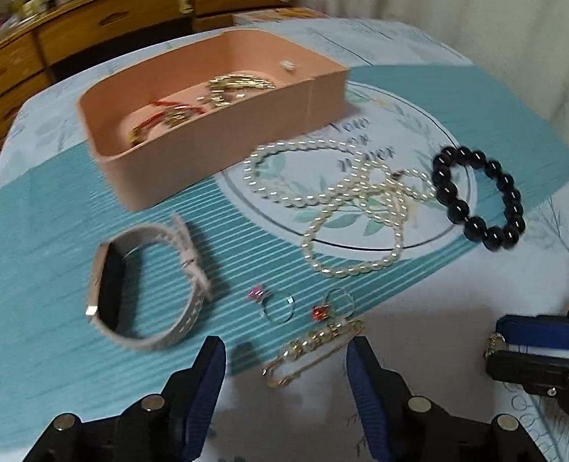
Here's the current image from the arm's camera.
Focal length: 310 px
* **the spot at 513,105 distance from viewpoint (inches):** 12.1
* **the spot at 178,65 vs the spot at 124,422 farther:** spot at 178,65
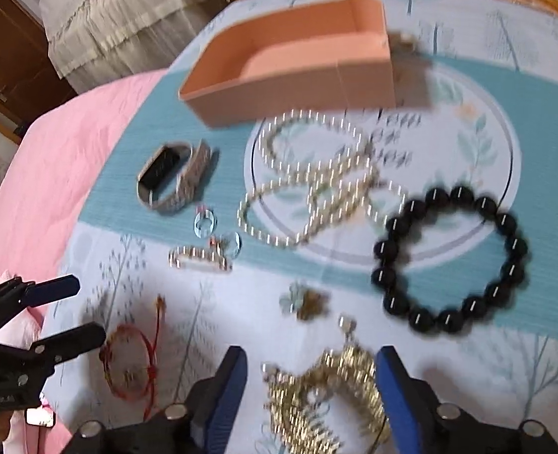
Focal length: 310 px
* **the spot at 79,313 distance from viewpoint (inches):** 9.9
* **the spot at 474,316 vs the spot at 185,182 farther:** spot at 185,182
